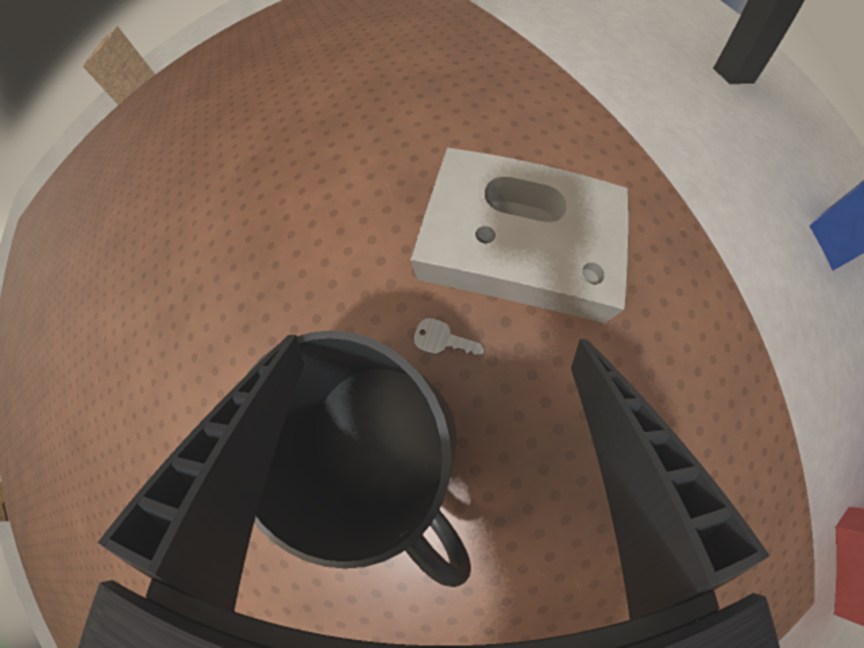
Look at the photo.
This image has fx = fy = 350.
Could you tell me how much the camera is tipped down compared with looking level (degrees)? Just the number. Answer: 74
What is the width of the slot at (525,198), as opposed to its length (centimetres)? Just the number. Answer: 2.9
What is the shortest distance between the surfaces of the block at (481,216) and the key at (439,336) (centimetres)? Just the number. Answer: 2.4
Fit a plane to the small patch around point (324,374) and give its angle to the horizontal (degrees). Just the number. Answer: 90
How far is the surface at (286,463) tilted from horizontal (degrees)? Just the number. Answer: 90
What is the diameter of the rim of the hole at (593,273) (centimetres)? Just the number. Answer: 1.4
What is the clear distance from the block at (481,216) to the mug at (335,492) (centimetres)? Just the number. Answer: 5.7
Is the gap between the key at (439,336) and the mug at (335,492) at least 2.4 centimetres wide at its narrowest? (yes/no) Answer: no
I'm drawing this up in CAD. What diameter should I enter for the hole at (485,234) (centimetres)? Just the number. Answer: 1.2
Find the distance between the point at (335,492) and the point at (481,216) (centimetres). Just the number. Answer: 18.4
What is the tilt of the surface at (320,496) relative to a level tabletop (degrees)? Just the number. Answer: 90
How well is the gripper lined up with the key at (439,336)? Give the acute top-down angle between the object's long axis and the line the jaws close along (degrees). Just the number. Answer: 18
